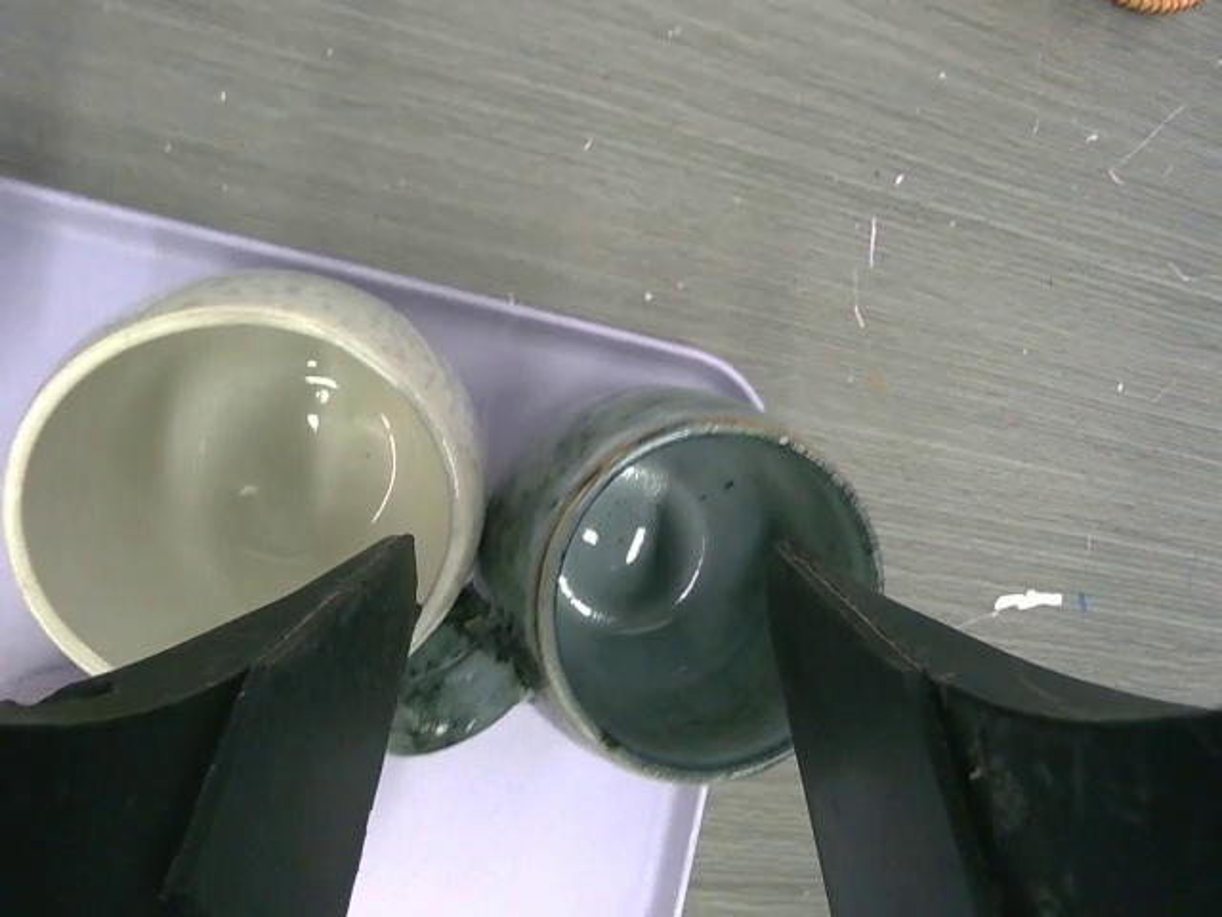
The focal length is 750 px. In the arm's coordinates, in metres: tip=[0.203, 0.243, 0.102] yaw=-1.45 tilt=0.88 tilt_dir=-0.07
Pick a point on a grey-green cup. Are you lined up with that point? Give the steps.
Grey-green cup: at (634, 526)
Going straight down, the gripper lands at: (586, 554)
Offset right in the image ≈ 0.034 m
Offset up in the image ≈ -0.003 m
Image right, in the arm's axes = (cos(yaw), sin(yaw)) = (cos(-1.45), sin(-1.45)) = (0.121, -0.993)
Image up, in the arm's axes = (-sin(yaw), cos(yaw)) = (0.993, 0.121)
Move = offset right × image right + offset up × image up = 0.034 × (0.121, -0.993) + (-0.003) × (0.993, 0.121) = (0.001, -0.034) m
Target = tip + move = (0.203, 0.243) + (0.001, -0.034) = (0.204, 0.209) m
Length of the move = √(0.001² + (-0.034)²) = 0.034 m
Lined up (within 0.02 m)? 0.034 ≥ 0.02, so no
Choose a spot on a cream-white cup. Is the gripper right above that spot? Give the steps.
Cream-white cup: at (260, 425)
Going straight down, the gripper lands at: (586, 554)
Offset right in the image ≈ -0.072 m
Offset up in the image ≈ 0.028 m
Image right, in the arm's axes = (cos(yaw), sin(yaw)) = (cos(-1.45), sin(-1.45)) = (0.121, -0.993)
Image up, in the arm's axes = (-sin(yaw), cos(yaw)) = (0.993, 0.121)
Move = offset right × image right + offset up × image up = -0.072 × (0.121, -0.993) + 0.028 × (0.993, 0.121) = (0.019, 0.075) m
Target = tip + move = (0.203, 0.243) + (0.019, 0.075) = (0.222, 0.318) m
Length of the move = √(0.019² + 0.075²) = 0.077 m
Lined up (within 0.02 m)? 0.077 ≥ 0.02, so no
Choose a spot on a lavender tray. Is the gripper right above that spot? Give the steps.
Lavender tray: at (493, 826)
Going straight down, the gripper lands at: (586, 554)
Offset right in the image ≈ -0.012 m
Offset up in the image ≈ -0.099 m
Image right, in the arm's axes = (cos(yaw), sin(yaw)) = (cos(-1.45), sin(-1.45)) = (0.121, -0.993)
Image up, in the arm's axes = (-sin(yaw), cos(yaw)) = (0.993, 0.121)
Move = offset right × image right + offset up × image up = -0.012 × (0.121, -0.993) + (-0.099) × (0.993, 0.121) = (-0.100, 0.000) m
Target = tip + move = (0.203, 0.243) + (-0.100, 0.000) = (0.103, 0.243) m
Length of the move = √((-0.100)² + 0.000²) = 0.100 m
Lined up (within 0.02 m)? 0.100 ≥ 0.02, so no
